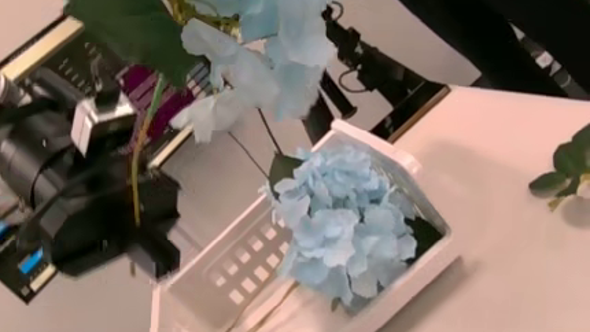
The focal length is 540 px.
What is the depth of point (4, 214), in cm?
51.8
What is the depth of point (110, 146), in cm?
42.3
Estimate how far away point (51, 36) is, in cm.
193.9
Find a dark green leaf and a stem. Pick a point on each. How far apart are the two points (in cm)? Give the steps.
Dark green leaf: at (548, 184), depth ≈ 53.8 cm
Stem: at (136, 172), depth ≈ 43.2 cm
Offset in the image plane ≈ 38.9 cm
Depth offset = 53.8 - 43.2 = 10.6 cm
Distance = √(offset in the image plane² + depth offset²) = √(38.9² + 10.6²) = 40.3 cm
